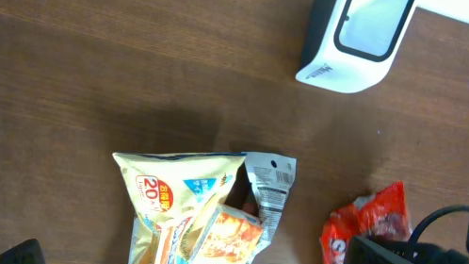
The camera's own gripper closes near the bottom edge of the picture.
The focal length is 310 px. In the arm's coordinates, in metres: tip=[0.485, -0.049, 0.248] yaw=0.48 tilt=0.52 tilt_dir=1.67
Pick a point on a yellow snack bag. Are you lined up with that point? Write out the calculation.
Yellow snack bag: at (178, 184)
Where the gripper would land: (153, 189)
Error right in the picture: about 0.024 m
Error up in the picture: about 0.005 m
Picture right, in the arm's axes = (cos(yaw), sin(yaw)) = (cos(0.48), sin(0.48)) = (0.887, 0.462)
Picture up, in the arm's axes = (-sin(yaw), cos(yaw)) = (-0.462, 0.887)
Move = error right * picture right + error up * picture up = 0.024 * (0.887, 0.462) + 0.005 * (-0.462, 0.887) = (0.019, 0.016) m
Target = tip + move = (0.485, -0.049) + (0.019, 0.016) = (0.504, -0.033) m
Length of the move = sqrt(0.019^2 + 0.016^2) = 0.025 m
Lined up (within 0.02 m)? 0.025 >= 0.02, so no
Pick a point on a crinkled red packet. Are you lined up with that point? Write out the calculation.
Crinkled red packet: at (372, 217)
Where the gripper would land: (153, 189)
Error right in the picture: about 0.258 m
Error up in the picture: about -0.040 m
Picture right, in the arm's axes = (cos(yaw), sin(yaw)) = (cos(0.48), sin(0.48)) = (0.887, 0.462)
Picture up, in the arm's axes = (-sin(yaw), cos(yaw)) = (-0.462, 0.887)
Move = error right * picture right + error up * picture up = 0.258 * (0.887, 0.462) + (-0.040) * (-0.462, 0.887) = (0.247, 0.084) m
Target = tip + move = (0.485, -0.049) + (0.247, 0.084) = (0.732, 0.035) m
Length of the move = sqrt(0.247^2 + 0.084^2) = 0.261 m
Lined up (within 0.02 m)? 0.261 >= 0.02, so no
